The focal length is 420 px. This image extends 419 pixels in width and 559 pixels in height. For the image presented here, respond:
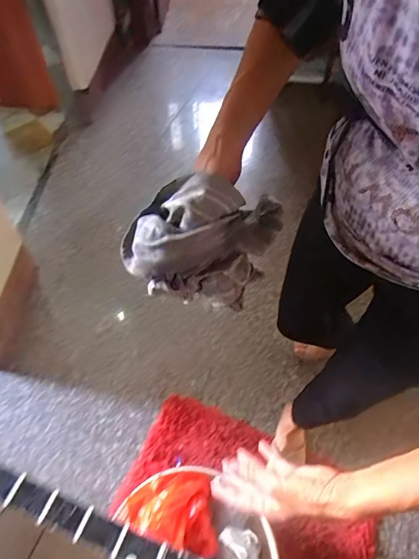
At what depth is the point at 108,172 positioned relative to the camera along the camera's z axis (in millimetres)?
1580

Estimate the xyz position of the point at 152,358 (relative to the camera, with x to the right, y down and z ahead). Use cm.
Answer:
(-16.7, 23.3, 123.7)

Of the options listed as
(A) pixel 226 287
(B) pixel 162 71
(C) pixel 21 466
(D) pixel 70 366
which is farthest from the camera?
(B) pixel 162 71

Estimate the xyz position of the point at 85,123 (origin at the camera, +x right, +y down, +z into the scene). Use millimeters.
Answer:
(-474, -599, 1608)

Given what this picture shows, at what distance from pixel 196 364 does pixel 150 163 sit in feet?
2.519

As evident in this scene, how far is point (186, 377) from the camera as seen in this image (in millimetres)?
1208

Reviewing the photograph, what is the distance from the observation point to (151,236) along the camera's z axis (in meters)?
0.419

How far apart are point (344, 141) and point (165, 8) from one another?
1.806m

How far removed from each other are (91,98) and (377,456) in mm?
1535

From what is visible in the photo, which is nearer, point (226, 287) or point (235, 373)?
point (226, 287)

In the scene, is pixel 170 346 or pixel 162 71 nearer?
pixel 170 346

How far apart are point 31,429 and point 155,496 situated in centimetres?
55.9

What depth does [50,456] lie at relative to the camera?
1080 mm

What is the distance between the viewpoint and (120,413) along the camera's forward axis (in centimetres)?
114.8

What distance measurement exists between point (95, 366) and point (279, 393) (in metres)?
0.533

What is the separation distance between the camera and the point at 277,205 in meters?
0.460

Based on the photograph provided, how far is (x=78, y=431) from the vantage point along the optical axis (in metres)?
1.118

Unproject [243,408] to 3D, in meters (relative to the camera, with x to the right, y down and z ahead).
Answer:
(0.093, 0.355, 1.157)

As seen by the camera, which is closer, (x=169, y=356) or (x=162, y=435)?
(x=162, y=435)

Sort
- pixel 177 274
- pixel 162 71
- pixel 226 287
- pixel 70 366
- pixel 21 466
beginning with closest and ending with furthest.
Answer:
1. pixel 177 274
2. pixel 226 287
3. pixel 21 466
4. pixel 70 366
5. pixel 162 71

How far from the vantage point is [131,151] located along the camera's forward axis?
1.630 m

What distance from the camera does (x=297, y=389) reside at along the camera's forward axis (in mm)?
1173

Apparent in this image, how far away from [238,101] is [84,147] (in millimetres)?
1294
